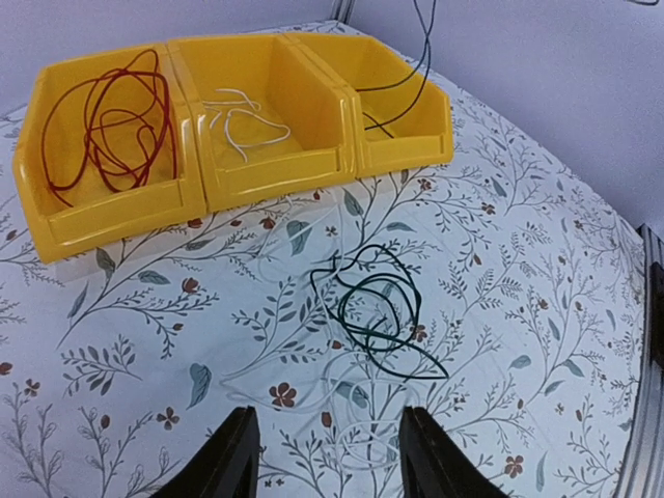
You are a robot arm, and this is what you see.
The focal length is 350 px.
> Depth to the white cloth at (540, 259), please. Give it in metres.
The distance from the camera to the white cloth at (540, 259) is 0.320 m.
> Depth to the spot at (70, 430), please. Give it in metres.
The distance from the camera to the spot at (70, 430) is 0.146 m.
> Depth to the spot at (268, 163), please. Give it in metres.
The distance from the camera to the spot at (268, 163) is 0.243 m.
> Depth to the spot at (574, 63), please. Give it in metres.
The distance from the camera to the spot at (574, 63) is 0.428 m.
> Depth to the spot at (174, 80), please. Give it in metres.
The distance from the camera to the spot at (174, 80) is 0.225 m.
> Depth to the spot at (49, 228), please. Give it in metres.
The distance from the camera to the spot at (49, 228) is 0.172 m.
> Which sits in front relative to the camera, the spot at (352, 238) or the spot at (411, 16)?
Of the spot at (352, 238) and the spot at (411, 16), the camera is closer to the spot at (352, 238).
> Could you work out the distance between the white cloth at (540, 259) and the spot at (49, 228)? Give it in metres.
Measured in 3D, the distance from the white cloth at (540, 259) to the spot at (49, 228) is 0.418 m.
